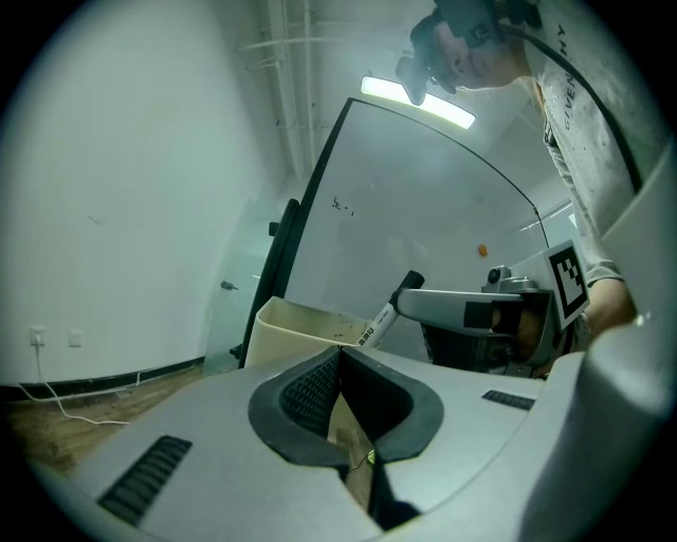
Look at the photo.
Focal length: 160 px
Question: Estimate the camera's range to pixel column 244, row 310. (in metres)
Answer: 2.15 m

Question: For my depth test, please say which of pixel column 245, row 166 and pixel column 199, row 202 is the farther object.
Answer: pixel column 245, row 166

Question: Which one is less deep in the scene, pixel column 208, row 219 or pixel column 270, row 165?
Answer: pixel column 208, row 219

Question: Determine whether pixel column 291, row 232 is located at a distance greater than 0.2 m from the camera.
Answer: yes

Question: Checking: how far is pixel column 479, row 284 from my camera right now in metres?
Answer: 0.30 m

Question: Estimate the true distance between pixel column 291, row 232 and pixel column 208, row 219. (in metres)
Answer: 1.70 m

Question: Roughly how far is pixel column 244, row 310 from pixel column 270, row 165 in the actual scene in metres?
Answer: 2.27 m

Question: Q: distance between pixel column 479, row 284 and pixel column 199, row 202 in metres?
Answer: 1.97 m

